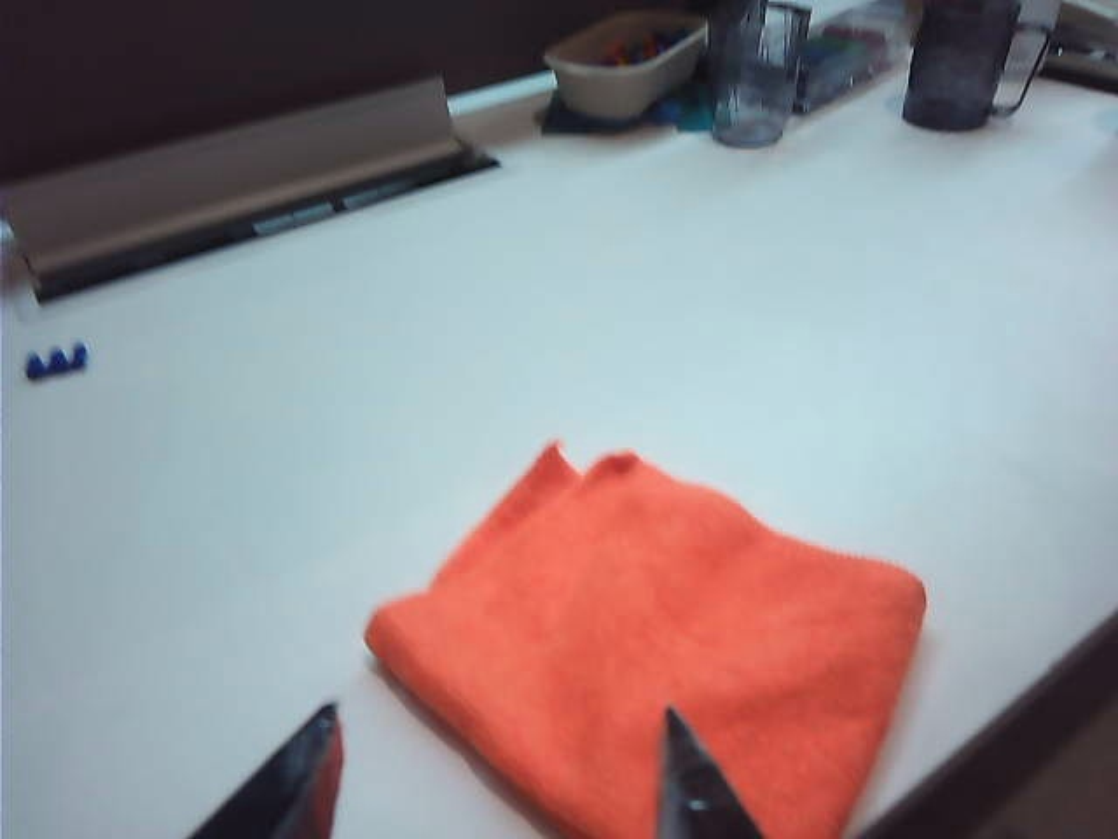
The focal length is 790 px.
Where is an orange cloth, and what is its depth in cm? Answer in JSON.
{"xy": [671, 647], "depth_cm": 29.9}
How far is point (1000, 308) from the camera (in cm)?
48.5
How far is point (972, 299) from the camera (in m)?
0.493
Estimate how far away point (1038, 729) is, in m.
0.288
